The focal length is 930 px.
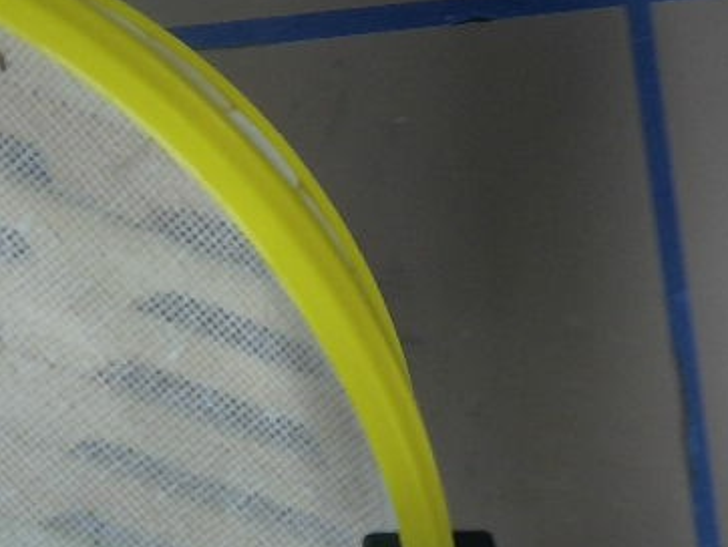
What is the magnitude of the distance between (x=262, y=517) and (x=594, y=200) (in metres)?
0.244

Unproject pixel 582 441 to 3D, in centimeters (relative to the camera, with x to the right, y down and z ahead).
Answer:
(8.6, 6.6, 37.1)

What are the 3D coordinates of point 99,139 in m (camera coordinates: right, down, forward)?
(-0.041, -0.021, 0.144)

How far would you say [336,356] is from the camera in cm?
11.9

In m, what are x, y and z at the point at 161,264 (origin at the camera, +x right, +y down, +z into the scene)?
(-0.032, -0.001, 0.149)

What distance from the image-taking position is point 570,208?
364 mm

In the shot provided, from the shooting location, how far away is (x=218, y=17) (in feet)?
1.131

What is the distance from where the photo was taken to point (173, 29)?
34.4cm

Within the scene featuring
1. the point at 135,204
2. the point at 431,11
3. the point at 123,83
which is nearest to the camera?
the point at 123,83

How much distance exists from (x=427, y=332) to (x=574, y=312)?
5.9cm

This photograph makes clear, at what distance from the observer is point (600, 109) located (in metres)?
0.362

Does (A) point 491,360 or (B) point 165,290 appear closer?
(B) point 165,290

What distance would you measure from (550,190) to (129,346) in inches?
9.54

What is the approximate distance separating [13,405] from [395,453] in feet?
0.227

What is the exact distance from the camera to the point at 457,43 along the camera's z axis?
0.355 m

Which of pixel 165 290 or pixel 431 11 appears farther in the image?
pixel 431 11

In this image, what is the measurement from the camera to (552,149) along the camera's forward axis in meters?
0.361

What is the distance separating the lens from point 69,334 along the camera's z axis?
15.1cm

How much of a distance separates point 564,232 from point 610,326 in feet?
0.138

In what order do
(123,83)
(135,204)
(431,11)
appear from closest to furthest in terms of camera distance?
(123,83), (135,204), (431,11)

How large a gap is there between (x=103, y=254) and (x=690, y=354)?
28.4 centimetres

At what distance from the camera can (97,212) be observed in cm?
14.7

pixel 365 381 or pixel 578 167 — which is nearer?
pixel 365 381
